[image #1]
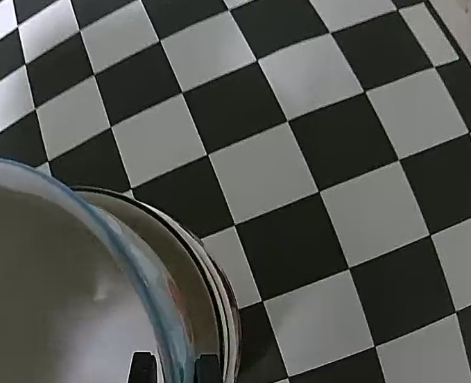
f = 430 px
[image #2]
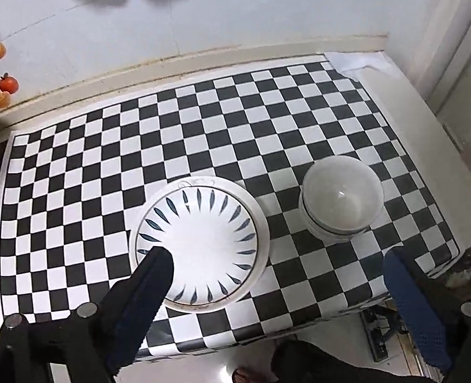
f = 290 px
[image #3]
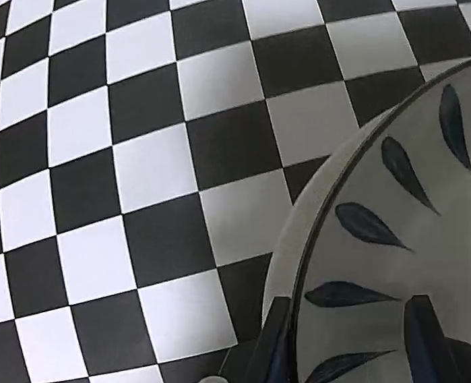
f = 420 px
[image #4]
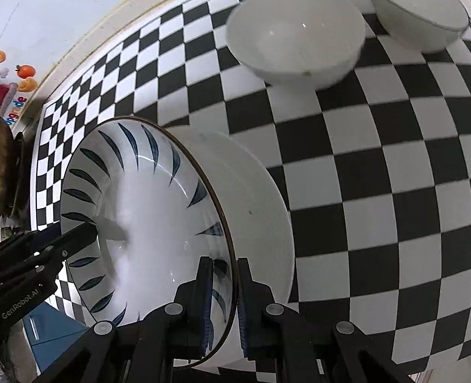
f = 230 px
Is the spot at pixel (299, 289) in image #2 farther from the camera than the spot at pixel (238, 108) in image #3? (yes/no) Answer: Yes.
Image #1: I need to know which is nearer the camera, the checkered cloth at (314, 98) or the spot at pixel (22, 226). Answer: The spot at pixel (22, 226).
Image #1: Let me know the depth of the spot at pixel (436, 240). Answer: 19.1 centimetres.
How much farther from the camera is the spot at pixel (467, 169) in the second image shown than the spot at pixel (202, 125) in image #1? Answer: 25.6 centimetres.
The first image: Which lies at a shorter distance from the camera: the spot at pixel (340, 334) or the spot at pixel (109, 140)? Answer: The spot at pixel (340, 334).
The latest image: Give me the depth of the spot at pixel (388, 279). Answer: 14.3 centimetres.
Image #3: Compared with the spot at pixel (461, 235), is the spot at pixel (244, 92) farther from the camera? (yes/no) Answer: Yes.
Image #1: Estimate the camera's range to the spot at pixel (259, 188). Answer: 20.7 centimetres.
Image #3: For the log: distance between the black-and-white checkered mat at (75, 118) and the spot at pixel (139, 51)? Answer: 5.2 centimetres.
